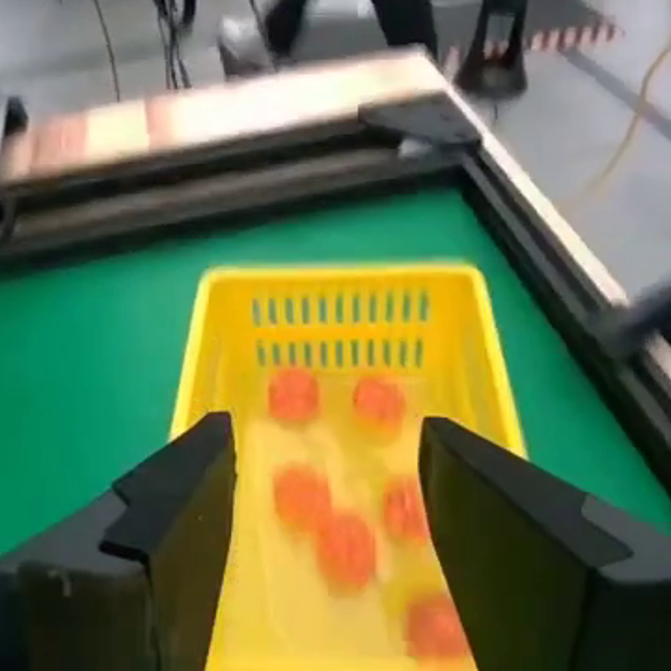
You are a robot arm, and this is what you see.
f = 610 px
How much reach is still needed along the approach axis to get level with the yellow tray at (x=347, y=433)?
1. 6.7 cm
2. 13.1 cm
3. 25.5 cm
2
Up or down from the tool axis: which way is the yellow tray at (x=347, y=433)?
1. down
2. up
1
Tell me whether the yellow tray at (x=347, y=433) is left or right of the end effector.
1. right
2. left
1
